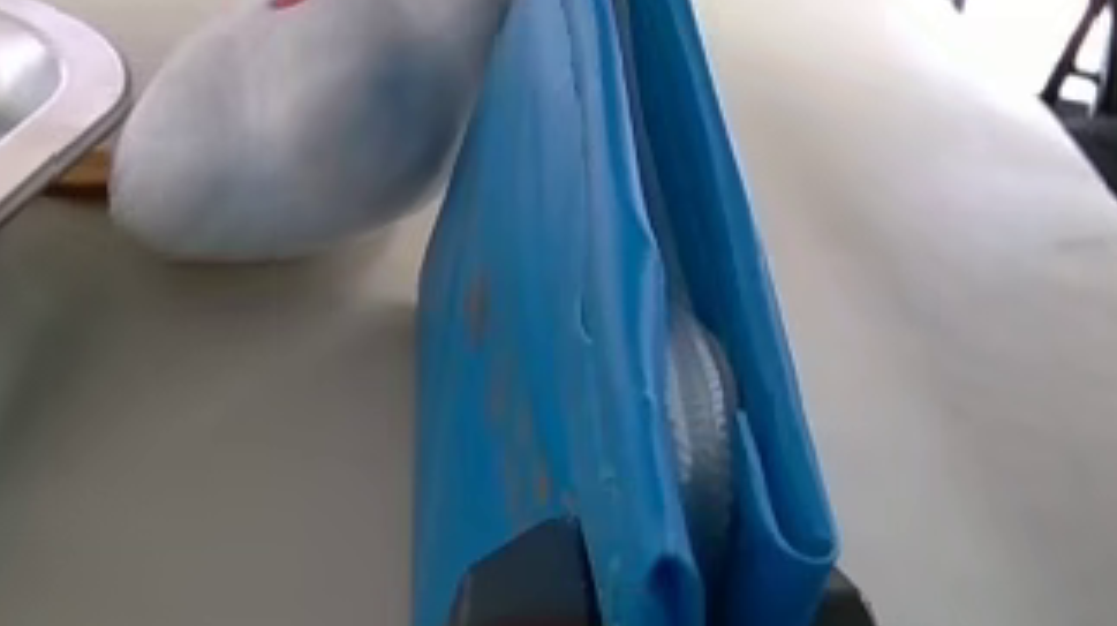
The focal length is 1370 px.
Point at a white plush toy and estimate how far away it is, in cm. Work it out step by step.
Position in the image: (302, 126)
Edge pixels: (261, 1), (380, 228)
Apparent span = sqrt((380 - 261)**2 + (228 - 1)**2) = 256 px
Physical span ~ 4.1 cm
Depth = focal length * physical span / apparent span = 1370 * 4.1 / 256 = 21.9 cm
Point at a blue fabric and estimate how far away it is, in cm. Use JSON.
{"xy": [586, 112], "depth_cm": 10.8}
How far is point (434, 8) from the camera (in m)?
0.217
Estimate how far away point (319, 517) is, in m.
0.193
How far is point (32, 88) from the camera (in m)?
0.246
